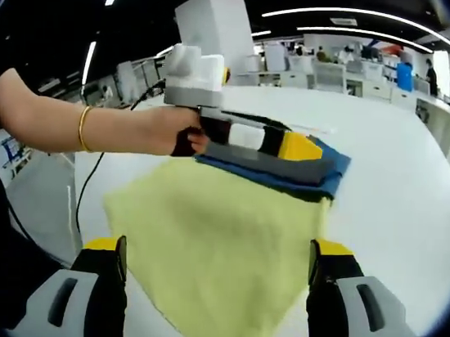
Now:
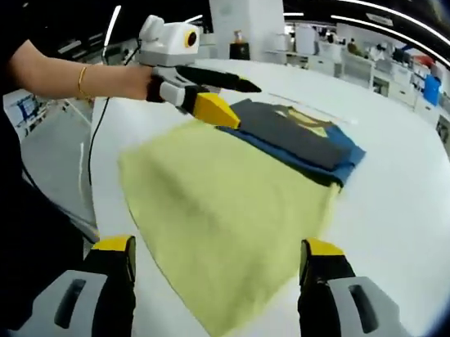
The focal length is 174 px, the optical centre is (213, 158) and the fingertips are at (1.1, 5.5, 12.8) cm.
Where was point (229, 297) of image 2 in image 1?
[233, 327]
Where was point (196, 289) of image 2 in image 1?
[199, 323]
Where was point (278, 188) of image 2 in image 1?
[267, 211]
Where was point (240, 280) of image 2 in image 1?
[243, 308]
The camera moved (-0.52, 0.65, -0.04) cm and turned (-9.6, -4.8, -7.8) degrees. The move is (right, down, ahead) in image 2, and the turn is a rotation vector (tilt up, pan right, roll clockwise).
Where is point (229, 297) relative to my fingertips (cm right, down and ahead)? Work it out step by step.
Match in image 1: (233, 327)
Lens distortion: too large to triangulate
Estimated depth ≈ 12.6 cm
Right of the camera ≈ 1.6 cm
Down from the camera ≈ 13.3 cm
Offset = (right, down, depth) - fingertips = (1.6, 13.3, 12.6) - (1.1, 5.5, 12.8) = (0.5, 7.8, -0.2) cm
Is that point where the fingertips would close? no
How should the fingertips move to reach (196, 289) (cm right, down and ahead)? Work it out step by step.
Match in image 1: (199, 323)
Lens distortion: too large to triangulate
Estimated depth ≈ 13.7 cm
Right of the camera ≈ -1.6 cm
Down from the camera ≈ 13.1 cm
Offset = (right, down, depth) - fingertips = (-1.6, 13.1, 13.7) - (1.1, 5.5, 12.8) = (-2.7, 7.6, 0.9) cm
Is that point where the fingertips would close? no
